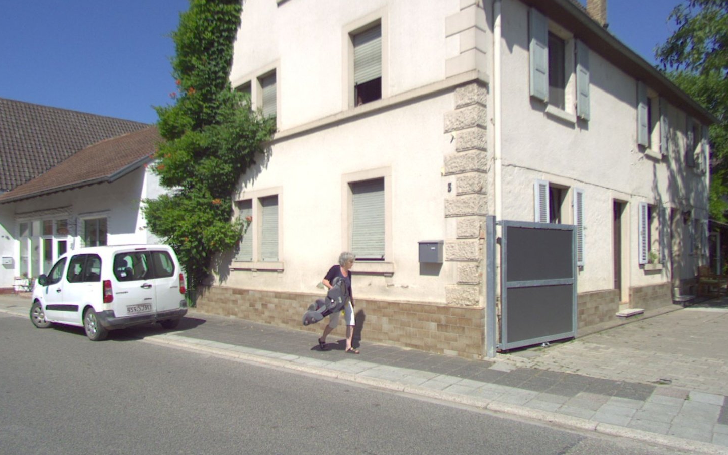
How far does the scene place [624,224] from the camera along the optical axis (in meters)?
11.8

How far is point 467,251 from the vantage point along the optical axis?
7.27 metres

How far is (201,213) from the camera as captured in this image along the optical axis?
11.7m

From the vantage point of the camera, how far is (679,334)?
29.0ft

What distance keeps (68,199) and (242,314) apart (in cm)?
1172

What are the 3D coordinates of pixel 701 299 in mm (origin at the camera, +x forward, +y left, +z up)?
(15106, -9734, -2041)

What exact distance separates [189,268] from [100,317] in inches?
150

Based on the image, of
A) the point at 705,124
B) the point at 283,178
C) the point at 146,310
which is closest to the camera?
the point at 146,310

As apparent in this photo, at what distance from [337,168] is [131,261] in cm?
524

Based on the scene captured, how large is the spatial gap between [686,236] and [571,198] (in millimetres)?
7893

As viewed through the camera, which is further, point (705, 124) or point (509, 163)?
point (705, 124)

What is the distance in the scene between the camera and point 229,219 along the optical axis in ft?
39.2

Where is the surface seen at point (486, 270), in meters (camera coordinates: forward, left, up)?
(7.13, -1.71, -0.59)

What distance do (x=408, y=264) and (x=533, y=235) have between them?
190cm

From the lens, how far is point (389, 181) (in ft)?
27.4

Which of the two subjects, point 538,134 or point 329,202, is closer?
point 538,134

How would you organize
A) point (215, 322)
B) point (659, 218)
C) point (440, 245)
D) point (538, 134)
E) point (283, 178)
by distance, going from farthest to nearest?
1. point (659, 218)
2. point (215, 322)
3. point (283, 178)
4. point (538, 134)
5. point (440, 245)

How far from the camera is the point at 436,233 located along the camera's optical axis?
7673mm

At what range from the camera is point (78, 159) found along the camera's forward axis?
23146 millimetres

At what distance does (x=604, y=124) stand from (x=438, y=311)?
19.5ft

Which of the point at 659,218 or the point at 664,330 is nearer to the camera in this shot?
the point at 664,330

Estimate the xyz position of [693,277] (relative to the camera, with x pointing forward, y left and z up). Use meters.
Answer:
(15.48, -9.72, -1.46)

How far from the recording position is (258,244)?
11.0 metres
